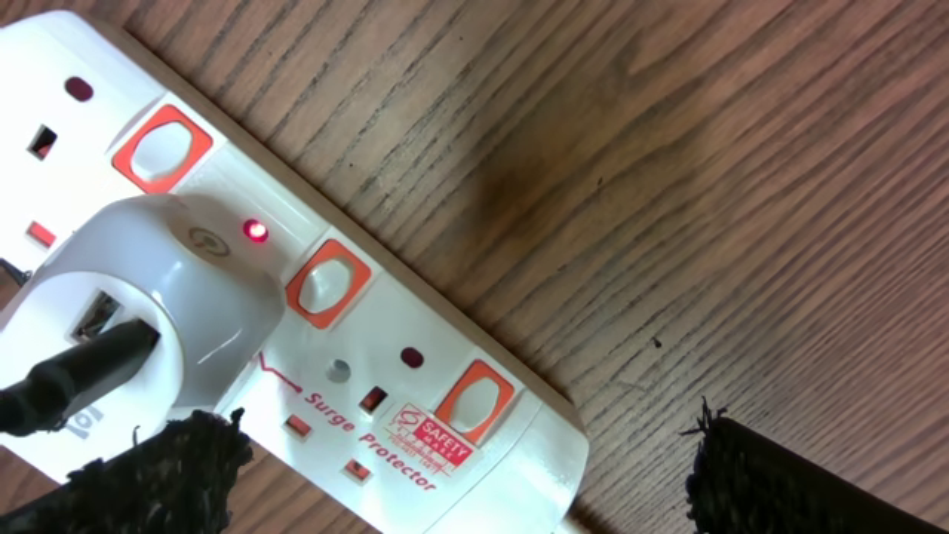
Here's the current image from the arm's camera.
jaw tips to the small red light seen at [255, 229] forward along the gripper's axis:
0.050 metres
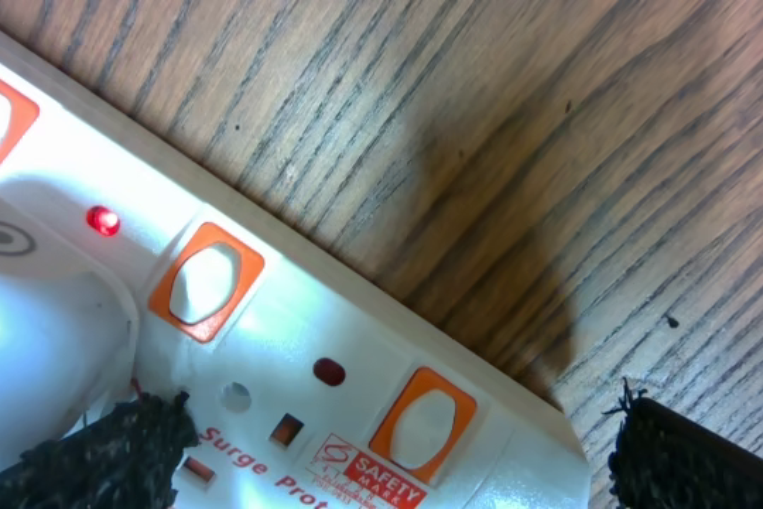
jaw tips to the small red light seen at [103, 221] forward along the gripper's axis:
0.014 metres
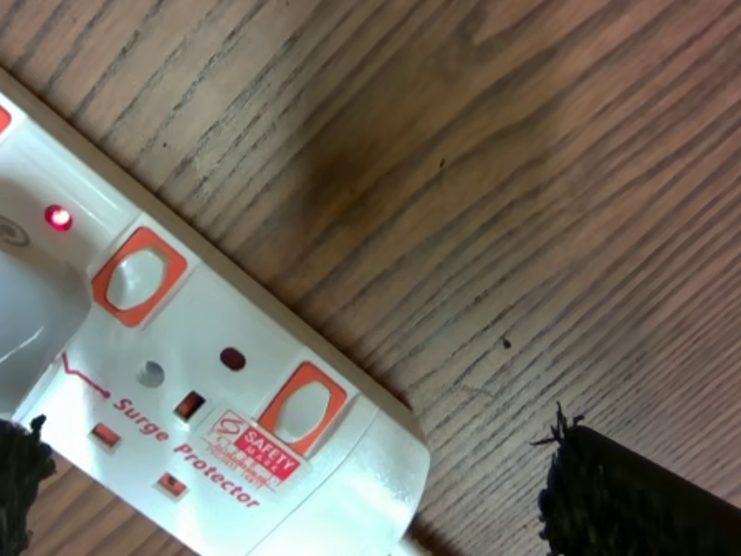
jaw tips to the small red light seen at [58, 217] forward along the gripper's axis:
0.050 metres
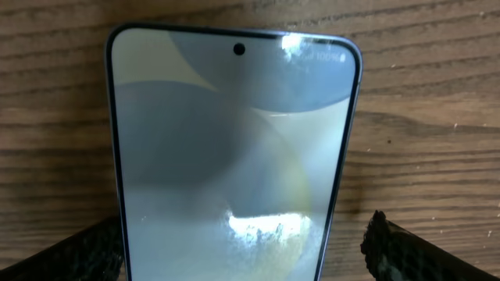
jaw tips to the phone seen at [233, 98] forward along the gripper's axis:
0.006 metres
